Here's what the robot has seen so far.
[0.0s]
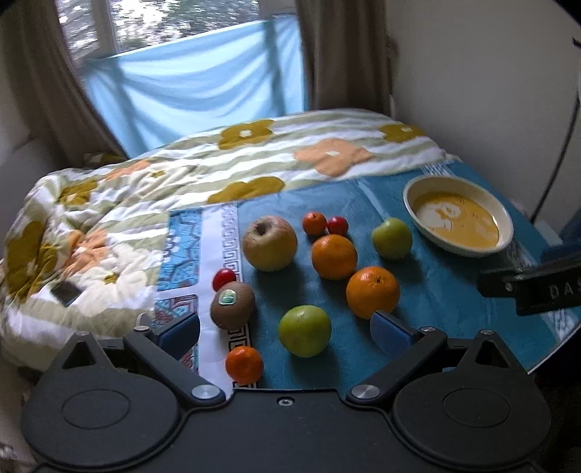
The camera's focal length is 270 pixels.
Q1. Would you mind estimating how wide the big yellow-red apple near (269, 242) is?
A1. 69 millimeters or so.

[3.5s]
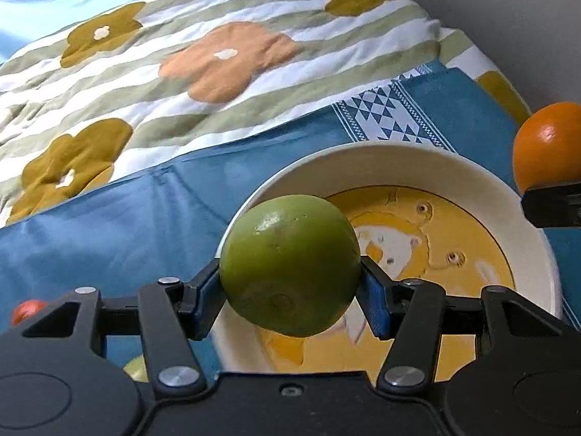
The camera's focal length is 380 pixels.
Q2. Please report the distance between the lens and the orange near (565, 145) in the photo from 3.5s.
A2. Looks like 124 millimeters.

